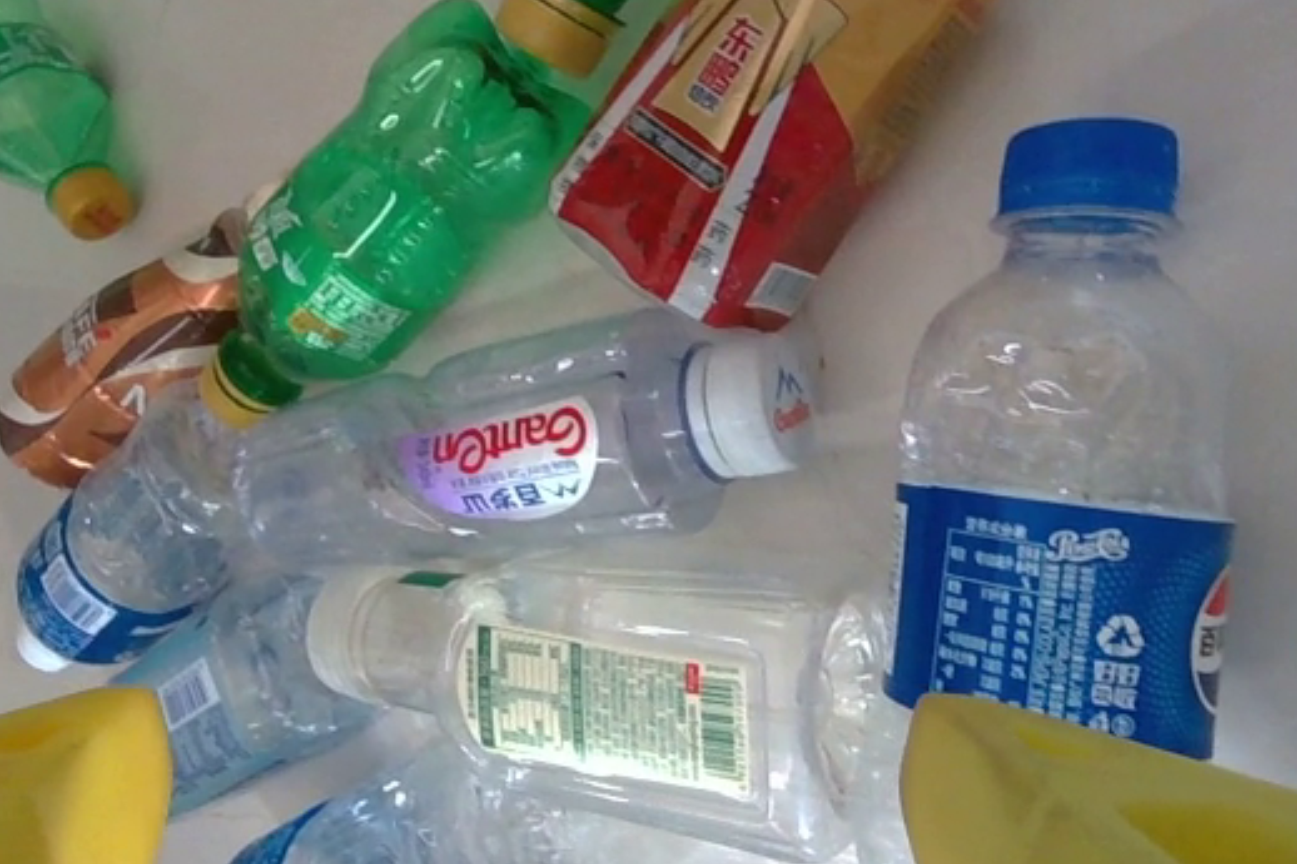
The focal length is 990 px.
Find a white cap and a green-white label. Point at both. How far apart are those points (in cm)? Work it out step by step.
White cap: at (747, 386), depth ~ 21.3 cm
Green-white label: at (547, 699), depth ~ 22.3 cm
Difference across the image ~ 8.3 cm
Depth difference = 22.3 - 21.3 = 1.0 cm
Straight-line distance = sqrt(difference across the image**2 + depth difference**2) = sqrt(8.3**2 + 1.0**2) = 8.4 cm
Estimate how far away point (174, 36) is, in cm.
42.2
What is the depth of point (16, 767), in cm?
7.4
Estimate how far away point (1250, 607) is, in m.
0.192
